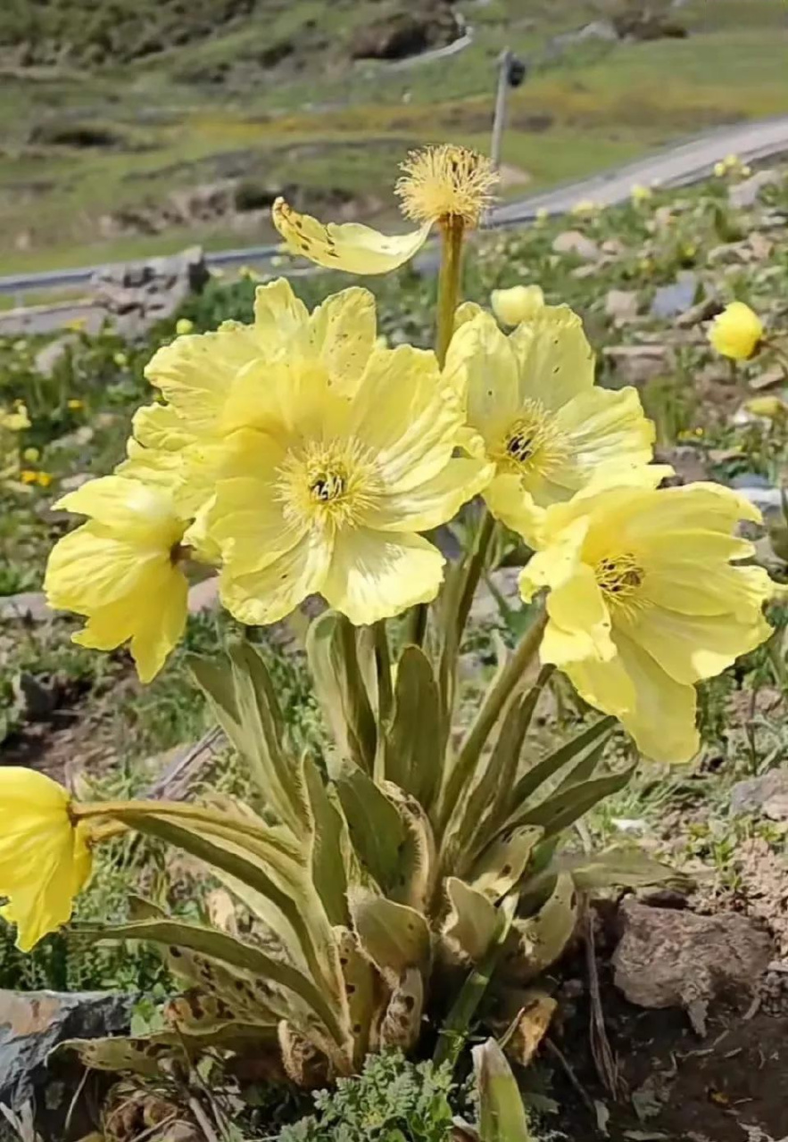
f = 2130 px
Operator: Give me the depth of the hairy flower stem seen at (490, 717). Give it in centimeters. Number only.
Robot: 83.9
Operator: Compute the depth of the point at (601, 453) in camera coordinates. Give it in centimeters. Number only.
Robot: 79.8
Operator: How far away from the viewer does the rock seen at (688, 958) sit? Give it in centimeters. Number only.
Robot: 93.2
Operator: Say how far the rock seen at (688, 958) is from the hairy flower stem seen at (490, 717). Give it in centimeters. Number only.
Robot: 17.1
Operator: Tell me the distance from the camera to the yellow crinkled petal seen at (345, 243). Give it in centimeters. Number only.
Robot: 80.7
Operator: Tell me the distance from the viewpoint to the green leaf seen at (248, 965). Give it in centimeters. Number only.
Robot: 84.2
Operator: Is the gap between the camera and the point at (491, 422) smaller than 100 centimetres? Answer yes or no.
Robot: Yes
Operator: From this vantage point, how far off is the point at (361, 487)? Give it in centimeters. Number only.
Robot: 74.6
